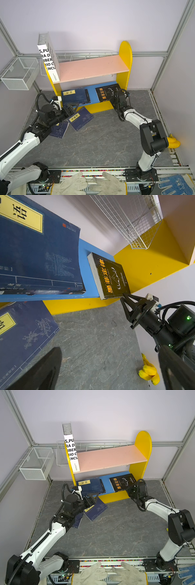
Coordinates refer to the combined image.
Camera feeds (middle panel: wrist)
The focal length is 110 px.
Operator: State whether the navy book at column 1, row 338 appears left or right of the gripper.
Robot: Left.
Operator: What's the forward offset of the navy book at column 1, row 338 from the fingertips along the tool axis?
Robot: Approximately 0.099 meters.
